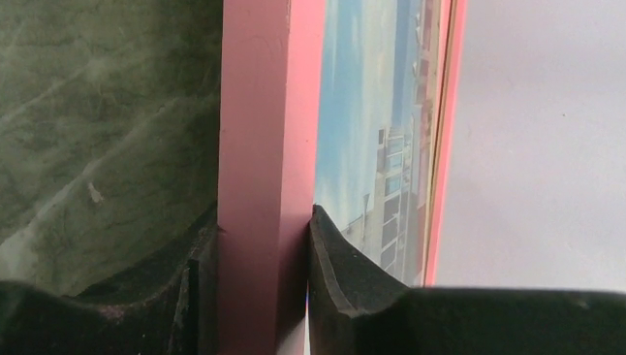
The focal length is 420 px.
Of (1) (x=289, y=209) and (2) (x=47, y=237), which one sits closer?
(1) (x=289, y=209)

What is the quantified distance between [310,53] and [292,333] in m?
0.079

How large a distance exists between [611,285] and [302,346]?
0.391m

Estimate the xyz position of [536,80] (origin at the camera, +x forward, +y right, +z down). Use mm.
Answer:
(413, 214, -94)

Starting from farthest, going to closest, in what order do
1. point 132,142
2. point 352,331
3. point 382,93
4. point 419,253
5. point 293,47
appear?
point 419,253 → point 382,93 → point 132,142 → point 293,47 → point 352,331

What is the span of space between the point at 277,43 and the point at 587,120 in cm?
39.1

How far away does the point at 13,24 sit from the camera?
11.3 centimetres

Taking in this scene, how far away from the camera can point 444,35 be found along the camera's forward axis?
39.4 centimetres

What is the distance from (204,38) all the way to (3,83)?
79mm

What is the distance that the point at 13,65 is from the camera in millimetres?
115

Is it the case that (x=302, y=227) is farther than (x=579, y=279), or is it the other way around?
(x=579, y=279)

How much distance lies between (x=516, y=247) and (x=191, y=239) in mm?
417

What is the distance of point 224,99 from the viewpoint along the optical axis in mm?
108

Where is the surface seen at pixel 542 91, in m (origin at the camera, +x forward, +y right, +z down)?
(0.412, 0.218, -0.082)

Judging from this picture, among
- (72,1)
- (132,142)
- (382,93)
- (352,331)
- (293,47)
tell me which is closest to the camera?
(352,331)

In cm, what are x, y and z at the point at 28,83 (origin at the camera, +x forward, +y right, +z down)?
(12.0, -8.6, -2.8)

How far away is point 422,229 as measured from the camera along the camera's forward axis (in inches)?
16.37

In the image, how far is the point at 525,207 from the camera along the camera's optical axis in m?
0.434

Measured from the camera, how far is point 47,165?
0.422 feet

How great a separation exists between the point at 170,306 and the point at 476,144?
43.4 cm

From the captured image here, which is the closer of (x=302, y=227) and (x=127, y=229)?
(x=302, y=227)

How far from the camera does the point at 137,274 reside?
0.269 ft

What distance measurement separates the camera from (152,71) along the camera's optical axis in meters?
0.154
